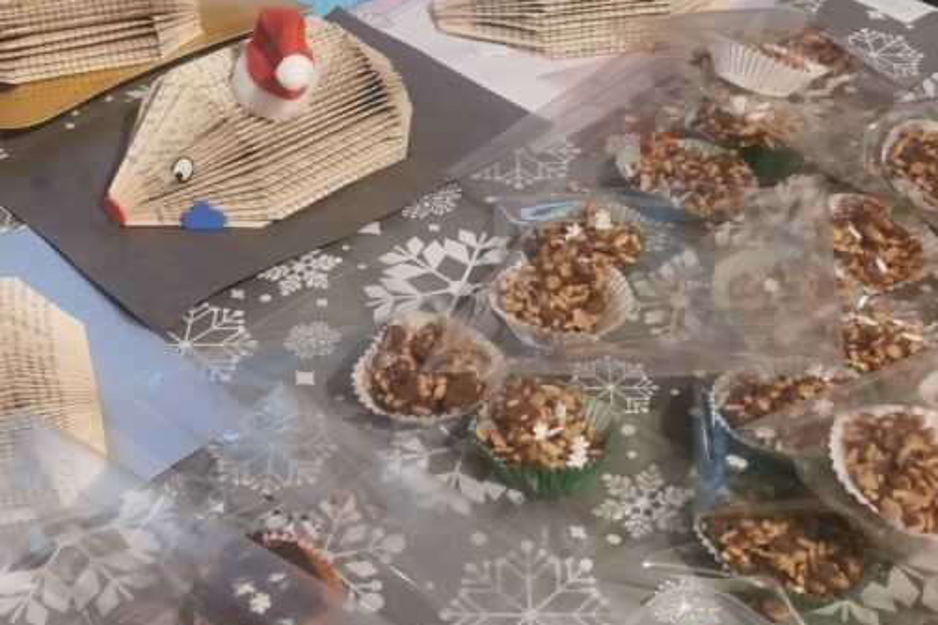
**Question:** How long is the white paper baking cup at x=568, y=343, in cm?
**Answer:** 6.6 cm.

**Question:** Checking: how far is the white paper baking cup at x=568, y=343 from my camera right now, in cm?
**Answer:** 84.5 cm.

